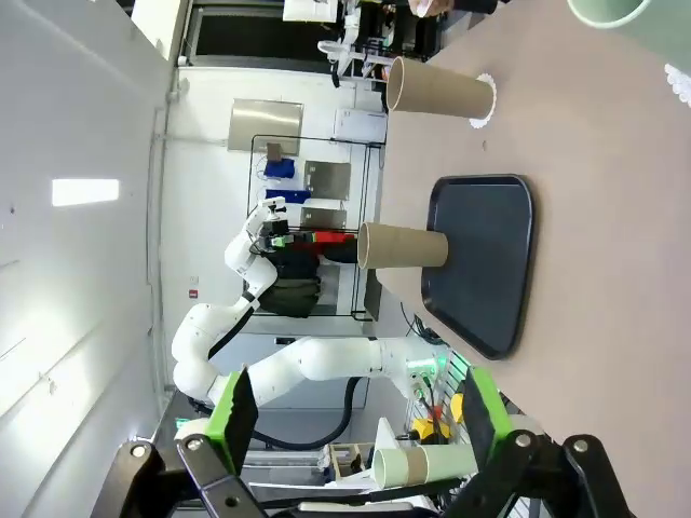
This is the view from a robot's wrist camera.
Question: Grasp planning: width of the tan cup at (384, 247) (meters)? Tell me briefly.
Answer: Looks like 0.070 metres.

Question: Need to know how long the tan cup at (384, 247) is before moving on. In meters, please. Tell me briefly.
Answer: I'd guess 0.170 metres.

